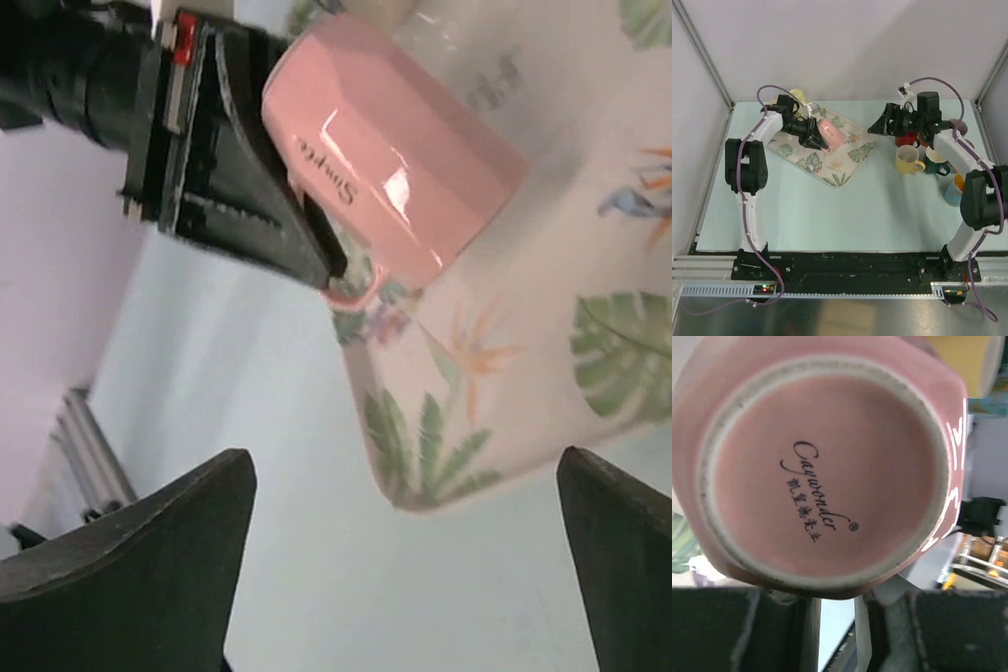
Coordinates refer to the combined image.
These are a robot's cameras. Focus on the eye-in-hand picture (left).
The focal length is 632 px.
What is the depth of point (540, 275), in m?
0.353
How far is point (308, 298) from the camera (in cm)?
50.2
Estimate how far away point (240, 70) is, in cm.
27.8
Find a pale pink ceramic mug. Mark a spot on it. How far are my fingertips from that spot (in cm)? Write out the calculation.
Where the fingertips would meet: at (405, 460), depth ~ 14.9 cm
Pale pink ceramic mug: at (401, 148), depth ~ 26.3 cm
Ahead = object depth - fingertip depth = 26.3 - 14.9 = 11.4 cm
Right of the fingertips ~ -0.3 cm
Down from the fingertips ~ -11.8 cm
Straight-line distance = sqrt(ahead**2 + right**2 + down**2) = sqrt(11.4**2 + (-0.3)**2 + (-11.8)**2) = 16.4 cm
